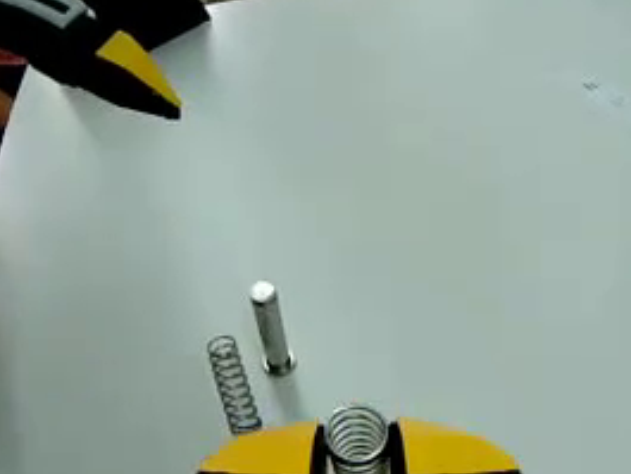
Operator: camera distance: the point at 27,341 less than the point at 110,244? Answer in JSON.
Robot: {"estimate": true}
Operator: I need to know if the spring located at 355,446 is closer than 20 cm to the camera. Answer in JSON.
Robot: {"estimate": true}
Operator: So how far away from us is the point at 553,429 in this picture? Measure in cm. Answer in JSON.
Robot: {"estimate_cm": 21.0}
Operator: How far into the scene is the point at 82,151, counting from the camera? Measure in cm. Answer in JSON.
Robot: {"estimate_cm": 42.5}
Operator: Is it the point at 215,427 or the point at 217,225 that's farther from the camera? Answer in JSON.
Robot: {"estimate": "point at 217,225"}
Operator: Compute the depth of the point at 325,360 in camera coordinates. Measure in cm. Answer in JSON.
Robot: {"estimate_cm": 25.4}
